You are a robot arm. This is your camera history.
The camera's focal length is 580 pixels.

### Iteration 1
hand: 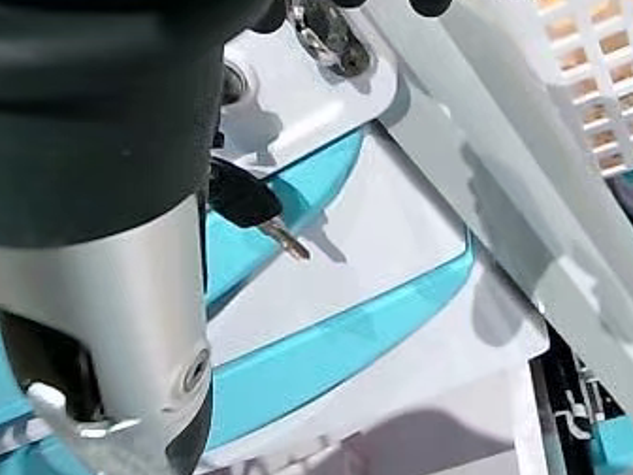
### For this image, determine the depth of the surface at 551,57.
0.254 m


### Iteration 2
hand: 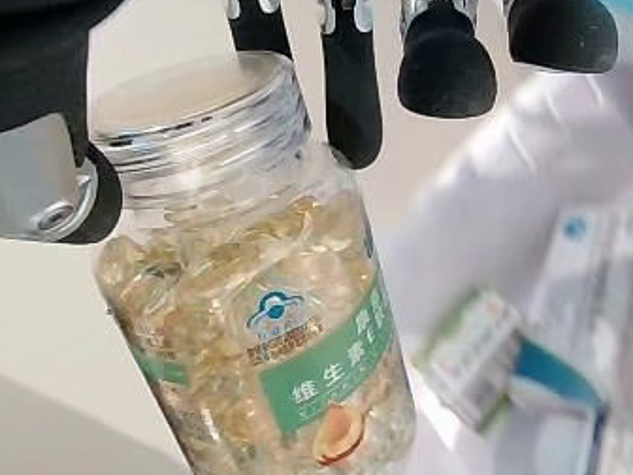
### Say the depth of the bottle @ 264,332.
0.113 m

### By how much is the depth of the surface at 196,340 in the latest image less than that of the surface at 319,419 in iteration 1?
0.264 m

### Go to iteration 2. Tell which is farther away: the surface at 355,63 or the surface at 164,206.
the surface at 355,63

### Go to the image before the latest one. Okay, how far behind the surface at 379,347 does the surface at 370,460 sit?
0.142 m

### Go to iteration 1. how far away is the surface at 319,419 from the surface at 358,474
0.107 m

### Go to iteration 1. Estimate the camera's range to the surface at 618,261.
0.282 m

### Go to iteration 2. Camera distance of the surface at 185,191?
0.106 m

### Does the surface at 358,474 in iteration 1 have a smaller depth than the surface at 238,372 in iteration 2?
no

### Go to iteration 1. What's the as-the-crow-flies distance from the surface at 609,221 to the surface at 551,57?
0.087 m

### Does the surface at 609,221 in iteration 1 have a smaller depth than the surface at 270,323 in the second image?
no

